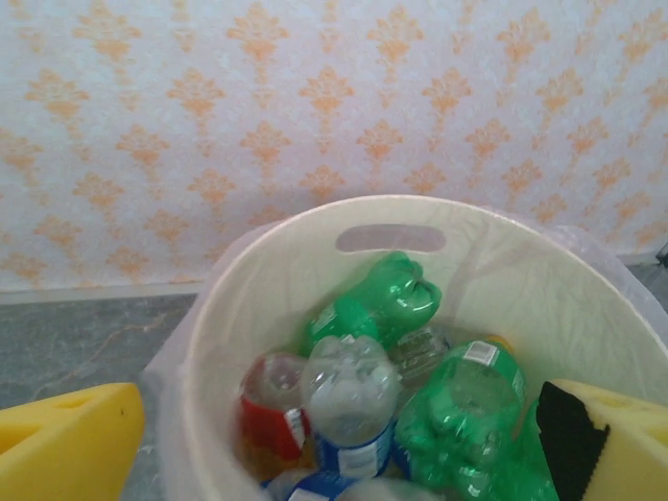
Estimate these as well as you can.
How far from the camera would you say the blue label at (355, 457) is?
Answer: 25.4 centimeters.
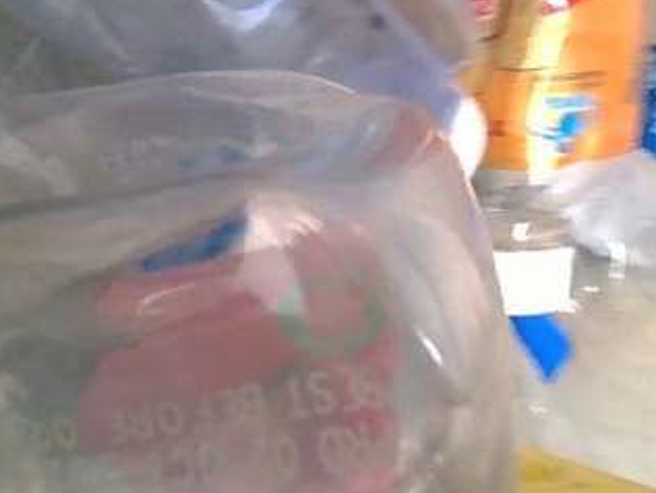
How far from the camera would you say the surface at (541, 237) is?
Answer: 20.1 centimeters.
